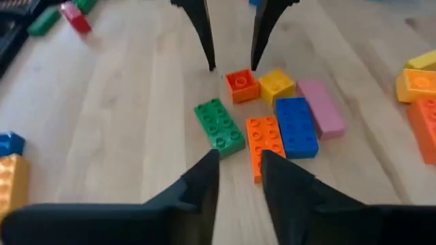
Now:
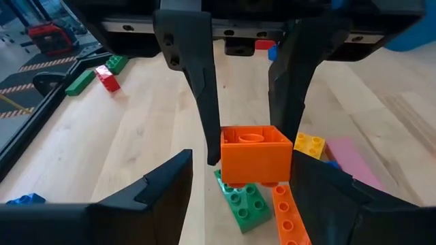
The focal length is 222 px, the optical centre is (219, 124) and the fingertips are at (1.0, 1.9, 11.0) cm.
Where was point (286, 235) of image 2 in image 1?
[257, 157]
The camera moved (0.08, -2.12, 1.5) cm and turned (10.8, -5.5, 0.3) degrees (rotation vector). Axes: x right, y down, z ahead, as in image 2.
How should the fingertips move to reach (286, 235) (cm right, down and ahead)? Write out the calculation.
In image 1: (257, 157)
Lens distortion: small
Without the rotation = (257, 157) rotated by (-10.8, 5.5, -0.3) degrees = (282, 203)
Shift in y = 203 − 235 = -32 px
Pixels from centre = 203 − 124 = 79 px
Depth = (focal length × move down − pixels from centre × move ahead) ÷ shift = (222 × (-2.12) − 79 × 1.5) ÷ (-32) = (-470.64 − 118.5) ÷ (-32) = -589.14 ÷ (-32) = 18.4 cm
Right of the camera = (x − centre x) × depth ÷ focal length = (286 − 219) × 18.4 ÷ 222 = 5.6 cm
Down from the camera = (y − centre y) × depth ÷ focal length = (235 − 124) × 18.4 ÷ 222 = 9.2 cm
From the fingertips = (right, down, depth) − fingertips = (5.6, 9.2, 18.4) − (1.0, 1.9, 11.0) = (4.6, 7.3, 7.4) cm
Is that point where the fingertips would close? no
